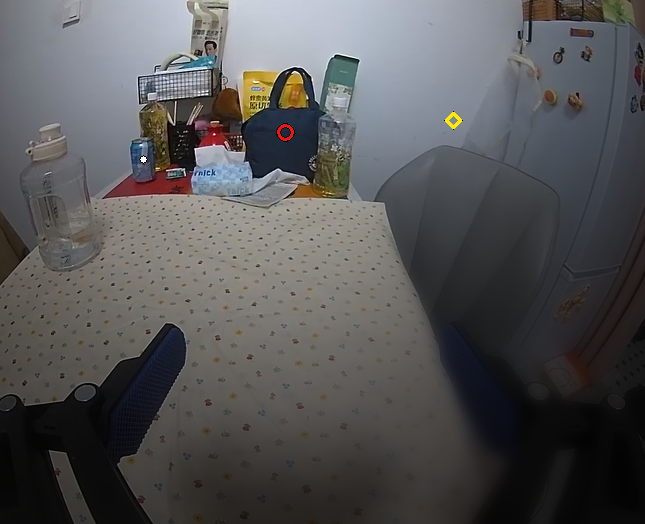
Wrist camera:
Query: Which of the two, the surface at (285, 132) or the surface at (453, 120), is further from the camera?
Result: That's the surface at (453, 120).
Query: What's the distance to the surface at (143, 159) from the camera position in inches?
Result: About 27.8 in from the camera.
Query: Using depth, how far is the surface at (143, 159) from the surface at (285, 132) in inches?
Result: Looks like 15.0 in.
